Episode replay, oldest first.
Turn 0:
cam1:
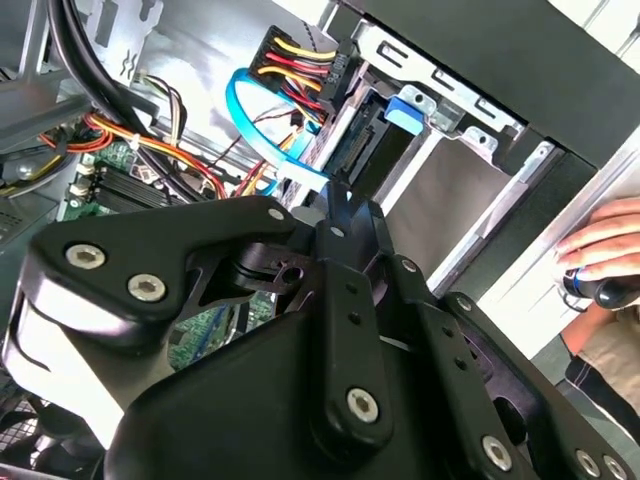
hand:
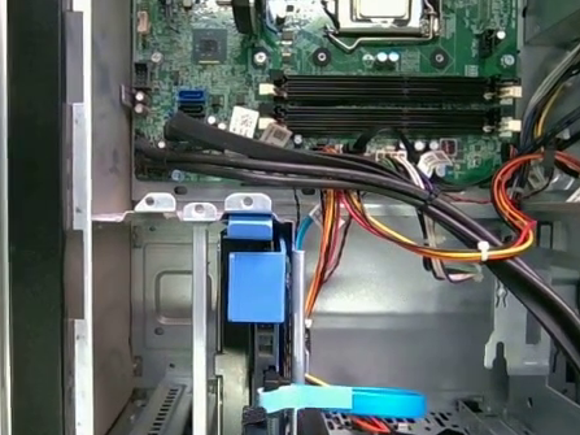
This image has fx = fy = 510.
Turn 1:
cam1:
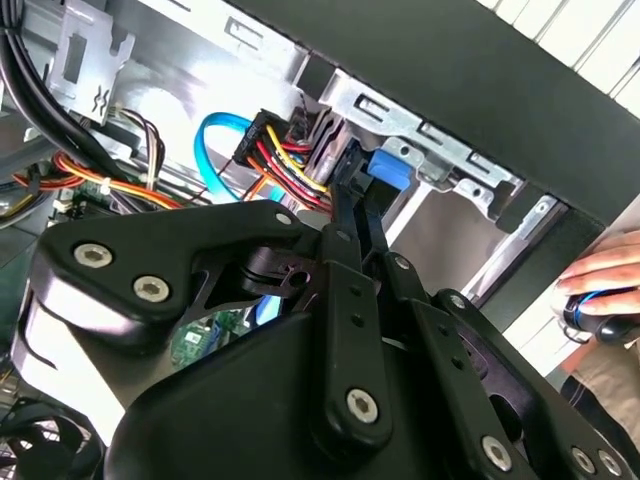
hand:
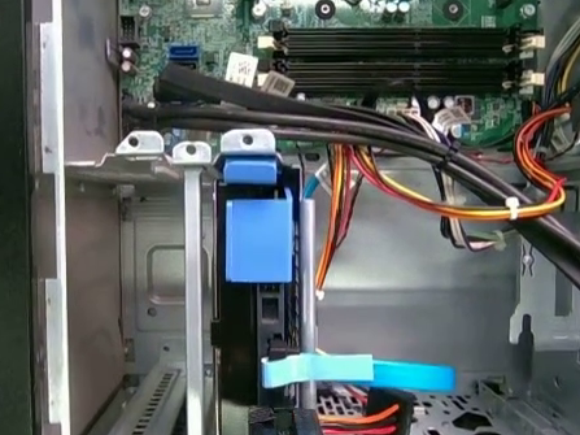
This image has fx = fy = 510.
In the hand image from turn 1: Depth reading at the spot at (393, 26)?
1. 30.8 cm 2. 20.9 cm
1.
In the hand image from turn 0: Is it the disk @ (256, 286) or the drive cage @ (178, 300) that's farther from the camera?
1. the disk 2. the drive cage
2.
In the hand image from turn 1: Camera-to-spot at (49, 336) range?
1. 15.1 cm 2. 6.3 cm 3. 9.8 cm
1.
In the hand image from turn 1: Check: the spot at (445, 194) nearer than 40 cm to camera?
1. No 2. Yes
2.
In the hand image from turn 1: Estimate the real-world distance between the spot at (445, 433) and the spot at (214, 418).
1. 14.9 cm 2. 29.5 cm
1.
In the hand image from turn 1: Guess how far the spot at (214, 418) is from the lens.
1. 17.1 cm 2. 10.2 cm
1.
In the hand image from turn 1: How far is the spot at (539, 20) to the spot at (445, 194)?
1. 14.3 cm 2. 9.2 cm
1.
